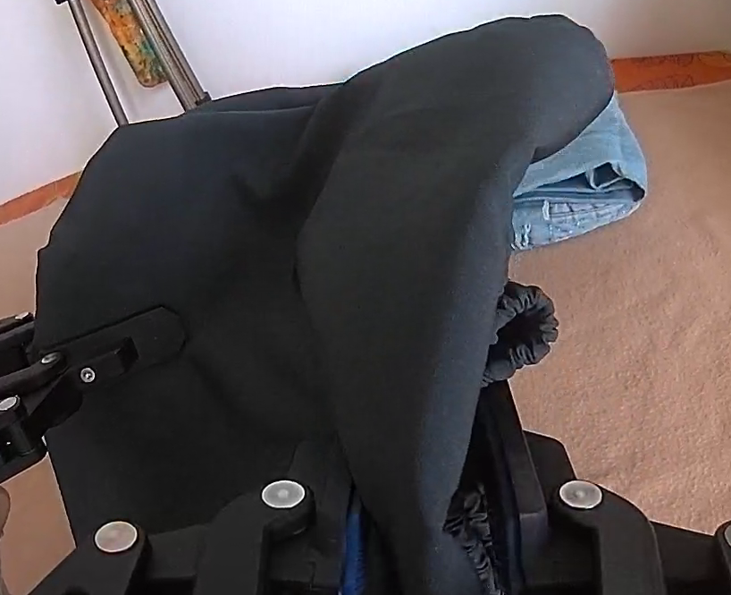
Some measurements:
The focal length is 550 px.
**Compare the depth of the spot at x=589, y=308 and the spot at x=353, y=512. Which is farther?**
spot at x=589, y=308

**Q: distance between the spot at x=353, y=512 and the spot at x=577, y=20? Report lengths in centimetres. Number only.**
54.7

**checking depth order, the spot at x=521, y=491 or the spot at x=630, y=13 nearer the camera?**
spot at x=521, y=491

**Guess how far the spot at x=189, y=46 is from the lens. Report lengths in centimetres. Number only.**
58.1

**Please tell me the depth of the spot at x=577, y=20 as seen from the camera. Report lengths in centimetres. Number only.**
47.5

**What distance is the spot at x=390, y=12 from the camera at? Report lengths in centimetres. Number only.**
51.1

